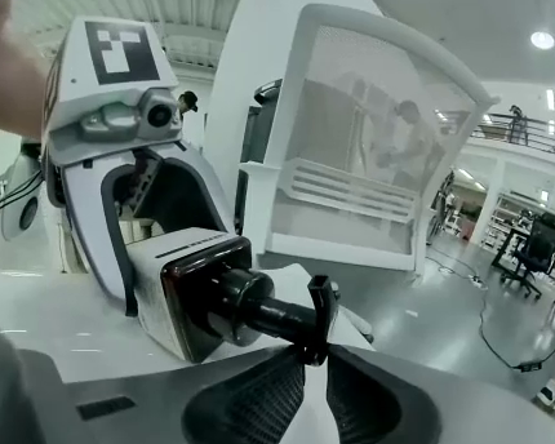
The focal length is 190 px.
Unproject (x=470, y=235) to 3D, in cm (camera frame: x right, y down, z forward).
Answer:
(481.7, 17.9, 348.9)

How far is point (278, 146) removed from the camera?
41.0 centimetres

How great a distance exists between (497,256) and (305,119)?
3.97 meters

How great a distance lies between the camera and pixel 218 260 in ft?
0.38

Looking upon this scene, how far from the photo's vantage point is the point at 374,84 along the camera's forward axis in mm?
308

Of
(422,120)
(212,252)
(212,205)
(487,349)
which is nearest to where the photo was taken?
(212,252)

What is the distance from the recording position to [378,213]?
439 mm

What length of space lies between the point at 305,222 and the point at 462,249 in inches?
151.36

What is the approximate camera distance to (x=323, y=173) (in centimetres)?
41.7

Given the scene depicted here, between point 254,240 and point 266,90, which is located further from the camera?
point 266,90

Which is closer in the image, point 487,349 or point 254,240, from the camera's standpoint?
point 254,240

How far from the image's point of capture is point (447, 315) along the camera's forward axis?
2.893ft

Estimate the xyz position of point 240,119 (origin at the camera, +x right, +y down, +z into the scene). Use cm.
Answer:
(-24.5, -65.0, 121.6)

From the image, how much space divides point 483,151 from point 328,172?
19.591ft

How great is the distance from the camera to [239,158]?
129.5cm

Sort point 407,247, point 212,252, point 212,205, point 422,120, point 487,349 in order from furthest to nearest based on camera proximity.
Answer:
point 487,349 → point 407,247 → point 422,120 → point 212,205 → point 212,252

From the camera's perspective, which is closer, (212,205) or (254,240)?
(212,205)

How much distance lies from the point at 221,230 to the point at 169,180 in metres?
0.07

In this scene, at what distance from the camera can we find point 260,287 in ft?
0.40

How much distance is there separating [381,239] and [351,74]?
0.37m

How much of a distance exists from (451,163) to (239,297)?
0.57 meters

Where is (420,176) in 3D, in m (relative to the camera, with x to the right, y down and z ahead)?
(0.350, -0.127, 0.410)

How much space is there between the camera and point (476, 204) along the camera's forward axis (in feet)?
11.38
